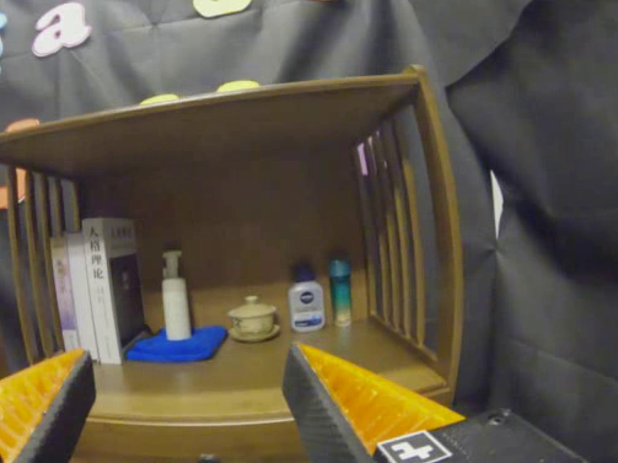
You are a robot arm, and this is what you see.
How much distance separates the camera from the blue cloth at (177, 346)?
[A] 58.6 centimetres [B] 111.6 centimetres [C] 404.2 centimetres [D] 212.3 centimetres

A

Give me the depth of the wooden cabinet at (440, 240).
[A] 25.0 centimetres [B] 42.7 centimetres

B

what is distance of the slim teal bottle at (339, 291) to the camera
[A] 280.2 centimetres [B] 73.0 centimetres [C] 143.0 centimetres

B

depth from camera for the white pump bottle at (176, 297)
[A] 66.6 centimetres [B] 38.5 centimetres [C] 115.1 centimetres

A

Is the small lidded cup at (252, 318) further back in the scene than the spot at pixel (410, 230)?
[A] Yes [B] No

A

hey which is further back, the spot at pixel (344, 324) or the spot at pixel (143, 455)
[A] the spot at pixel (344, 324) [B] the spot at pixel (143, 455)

A

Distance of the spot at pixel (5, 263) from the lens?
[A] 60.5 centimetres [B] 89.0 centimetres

B

